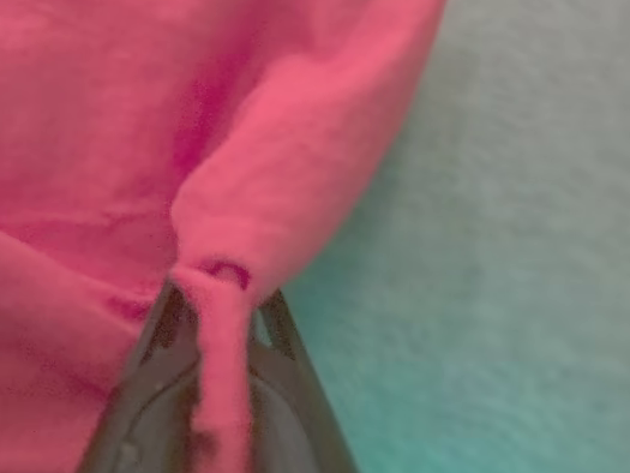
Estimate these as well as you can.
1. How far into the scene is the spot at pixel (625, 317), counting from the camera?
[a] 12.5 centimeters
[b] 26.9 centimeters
a
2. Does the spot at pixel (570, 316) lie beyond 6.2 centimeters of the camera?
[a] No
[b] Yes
b
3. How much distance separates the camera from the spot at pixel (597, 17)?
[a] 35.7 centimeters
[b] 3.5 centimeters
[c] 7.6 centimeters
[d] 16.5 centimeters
d
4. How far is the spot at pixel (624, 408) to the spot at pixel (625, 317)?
1.8 centimeters
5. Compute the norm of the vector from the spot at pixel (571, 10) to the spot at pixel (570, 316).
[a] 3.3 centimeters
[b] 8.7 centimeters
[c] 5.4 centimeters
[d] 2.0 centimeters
b
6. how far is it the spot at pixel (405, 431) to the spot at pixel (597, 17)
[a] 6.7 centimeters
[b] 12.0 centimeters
b
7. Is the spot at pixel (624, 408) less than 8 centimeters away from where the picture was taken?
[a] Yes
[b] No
b
